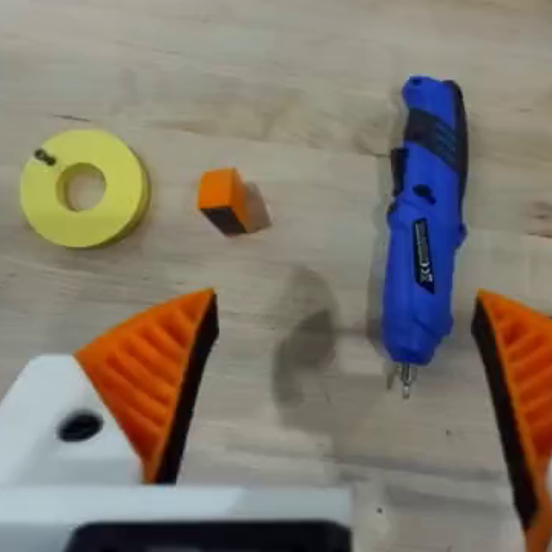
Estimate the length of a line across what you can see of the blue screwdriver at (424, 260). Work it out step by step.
True size ≈ 20.5 cm
Endpoints: (419, 366), (433, 78)
Apparent size = √((433 - 419)² + (366 - 78)²) = 288 px
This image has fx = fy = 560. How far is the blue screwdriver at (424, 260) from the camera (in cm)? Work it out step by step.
Distance from the camera = focal length × true size / apparent size = 560 × 20.5 / 288 = 39.9 cm
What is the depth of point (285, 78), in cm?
44.1
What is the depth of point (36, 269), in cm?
41.8
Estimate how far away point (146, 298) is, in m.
0.42
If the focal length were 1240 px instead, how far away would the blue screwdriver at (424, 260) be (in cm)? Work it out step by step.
Distance from the camera = focal length × true size / apparent size = 1240 × 20.5 / 288 = 88.3 cm
